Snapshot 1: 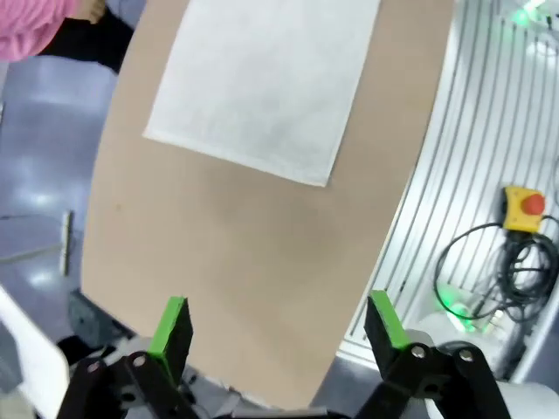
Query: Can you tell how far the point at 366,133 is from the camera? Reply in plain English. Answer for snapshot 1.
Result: Somewhere near 45.3cm.
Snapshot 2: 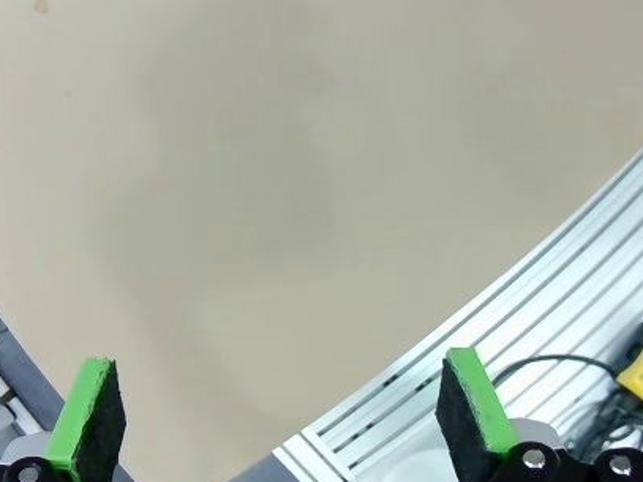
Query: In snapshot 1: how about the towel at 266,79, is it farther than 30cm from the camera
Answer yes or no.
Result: Yes
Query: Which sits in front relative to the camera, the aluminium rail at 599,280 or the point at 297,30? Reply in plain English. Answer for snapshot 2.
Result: It looks like the point at 297,30 is nearer.
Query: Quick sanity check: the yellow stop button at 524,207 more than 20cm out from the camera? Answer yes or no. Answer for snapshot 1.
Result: Yes
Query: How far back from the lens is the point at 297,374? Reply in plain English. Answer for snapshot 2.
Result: Around 52.8cm.
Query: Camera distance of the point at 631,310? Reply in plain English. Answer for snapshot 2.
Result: I'd say 63.4cm.
